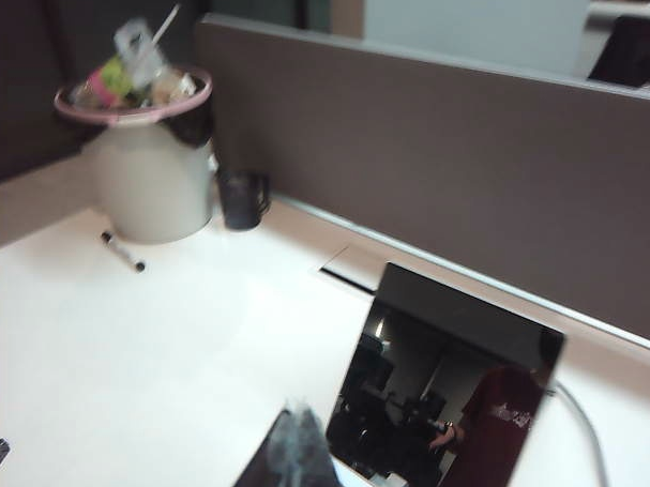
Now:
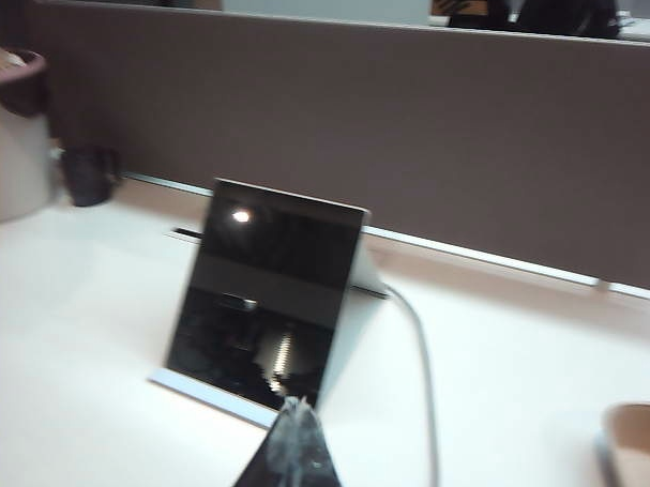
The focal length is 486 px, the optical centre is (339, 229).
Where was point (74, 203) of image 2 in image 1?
[227, 224]
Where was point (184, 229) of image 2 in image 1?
[329, 270]
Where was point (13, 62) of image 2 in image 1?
[182, 89]
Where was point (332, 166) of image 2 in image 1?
[496, 225]
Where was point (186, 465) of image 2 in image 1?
out of view
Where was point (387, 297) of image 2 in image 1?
[555, 394]
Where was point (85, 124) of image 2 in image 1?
[240, 144]
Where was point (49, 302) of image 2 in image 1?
[209, 342]
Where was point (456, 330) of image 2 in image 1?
[639, 451]
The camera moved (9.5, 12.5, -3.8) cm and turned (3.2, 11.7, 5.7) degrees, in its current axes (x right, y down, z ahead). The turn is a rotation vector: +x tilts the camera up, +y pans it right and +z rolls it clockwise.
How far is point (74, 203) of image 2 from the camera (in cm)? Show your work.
Same point in image 1: (227, 224)
Lens distortion: small
Without the rotation = (227, 224) rotated by (-3.2, -11.7, -5.7) degrees = (117, 269)
Disparity in y = 269 - 203 = 66 px
Pixels from centre = 269 - 229 = 40 px
Depth = (focal length * move down - pixels from centre * move ahead) / disparity = (486 * 12.5 - 40 * (-3.8)) / 66 = (6075 - (-152)) / 66 = 6227 / 66 = 94.3 cm
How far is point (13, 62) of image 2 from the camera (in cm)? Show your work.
Same point in image 1: (182, 89)
Lens distortion: small
Without the rotation = (182, 89) rotated by (-3.2, -11.7, -5.7) degrees = (53, 129)
Disparity in y = 129 - 62 = 67 px
Pixels from centre = 129 - 229 = -100 px
Depth = (focal length * move down - pixels from centre * move ahead) / disparity = (486 * 12.5 - (-100) * (-3.8)) / 67 = (6075 - 380) / 67 = 5695 / 67 = 85.0 cm
